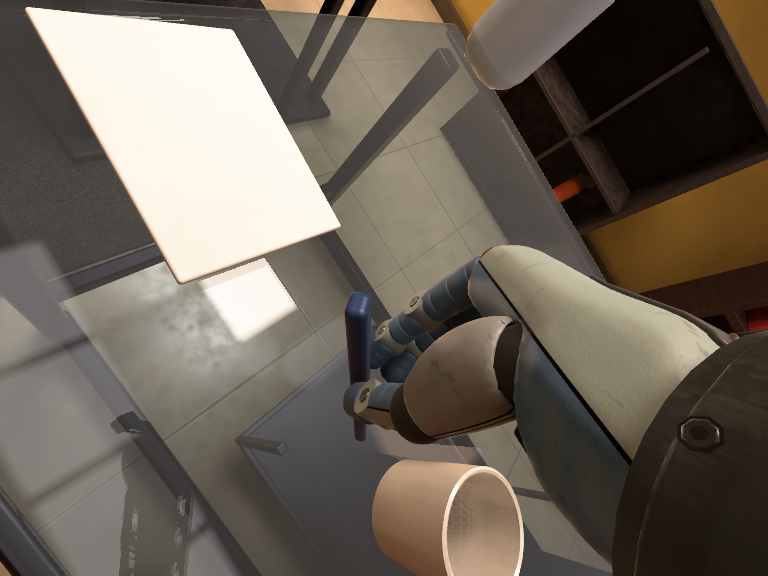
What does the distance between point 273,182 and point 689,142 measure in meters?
2.036

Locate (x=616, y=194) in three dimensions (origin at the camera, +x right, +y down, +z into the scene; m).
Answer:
(1.118, -0.449, 1.630)

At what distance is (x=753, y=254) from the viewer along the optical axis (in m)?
1.949

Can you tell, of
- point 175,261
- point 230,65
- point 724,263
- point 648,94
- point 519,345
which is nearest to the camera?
point 519,345

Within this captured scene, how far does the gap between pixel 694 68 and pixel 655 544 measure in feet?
7.037

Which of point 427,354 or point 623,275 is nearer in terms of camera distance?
point 427,354

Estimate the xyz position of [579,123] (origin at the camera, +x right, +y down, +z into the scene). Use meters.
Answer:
(0.940, -0.791, 1.631)

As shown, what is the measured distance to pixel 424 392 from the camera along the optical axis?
8.7cm

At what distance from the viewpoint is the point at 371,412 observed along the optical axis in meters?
0.116

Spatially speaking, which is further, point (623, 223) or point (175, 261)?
point (623, 223)

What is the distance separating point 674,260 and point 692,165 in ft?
2.857

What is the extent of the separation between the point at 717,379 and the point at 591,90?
217.5 centimetres

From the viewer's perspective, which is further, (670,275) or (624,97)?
(670,275)

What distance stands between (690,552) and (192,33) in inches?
17.34

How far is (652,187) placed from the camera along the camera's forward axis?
63.86 inches

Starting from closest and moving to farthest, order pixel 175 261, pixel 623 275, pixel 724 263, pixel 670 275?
pixel 175 261
pixel 724 263
pixel 670 275
pixel 623 275

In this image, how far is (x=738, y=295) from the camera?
1426 millimetres

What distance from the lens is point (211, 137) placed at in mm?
297

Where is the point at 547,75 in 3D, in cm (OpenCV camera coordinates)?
(75.7, -98.4, 157.1)

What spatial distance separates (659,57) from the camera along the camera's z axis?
1.496 m

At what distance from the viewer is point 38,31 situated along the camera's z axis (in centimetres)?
24.6

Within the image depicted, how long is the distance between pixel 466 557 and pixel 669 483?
1.014ft

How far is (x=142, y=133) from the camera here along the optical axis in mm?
265
